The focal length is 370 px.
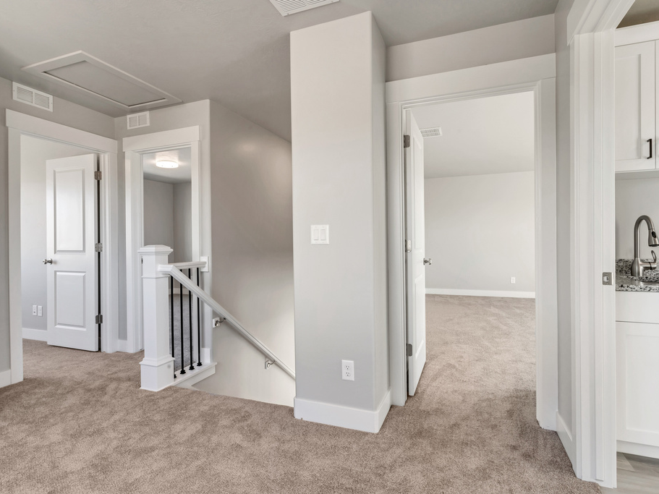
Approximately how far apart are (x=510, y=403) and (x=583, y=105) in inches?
72.4

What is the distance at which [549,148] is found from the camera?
6.85 feet

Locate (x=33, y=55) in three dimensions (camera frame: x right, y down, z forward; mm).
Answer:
(-2025, -1314, 2534)

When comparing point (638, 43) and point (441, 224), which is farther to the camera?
point (441, 224)

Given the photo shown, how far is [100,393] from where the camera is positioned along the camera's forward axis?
2592 millimetres

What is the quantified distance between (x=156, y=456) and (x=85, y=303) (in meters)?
2.52

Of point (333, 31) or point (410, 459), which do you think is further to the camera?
point (333, 31)

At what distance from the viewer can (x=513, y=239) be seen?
7.04 meters

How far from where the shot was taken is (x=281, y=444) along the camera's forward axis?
1.93 m

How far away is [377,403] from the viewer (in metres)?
2.11

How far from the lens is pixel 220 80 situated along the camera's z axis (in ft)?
9.79

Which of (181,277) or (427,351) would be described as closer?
(181,277)

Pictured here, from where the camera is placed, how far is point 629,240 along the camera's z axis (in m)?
2.08

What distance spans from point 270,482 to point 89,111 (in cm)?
360

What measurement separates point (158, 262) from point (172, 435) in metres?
1.19

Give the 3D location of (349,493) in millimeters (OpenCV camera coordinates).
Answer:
(83, 1038, 1549)

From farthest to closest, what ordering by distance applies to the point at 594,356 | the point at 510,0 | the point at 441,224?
the point at 441,224 → the point at 510,0 → the point at 594,356

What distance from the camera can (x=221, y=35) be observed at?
233cm

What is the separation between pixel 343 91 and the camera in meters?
2.12

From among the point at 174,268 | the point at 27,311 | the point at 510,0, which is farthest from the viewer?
the point at 27,311

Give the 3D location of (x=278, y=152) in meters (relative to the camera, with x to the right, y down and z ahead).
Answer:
(-0.66, -1.24, 4.83)

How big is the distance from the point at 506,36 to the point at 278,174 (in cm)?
318

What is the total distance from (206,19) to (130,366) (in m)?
2.77
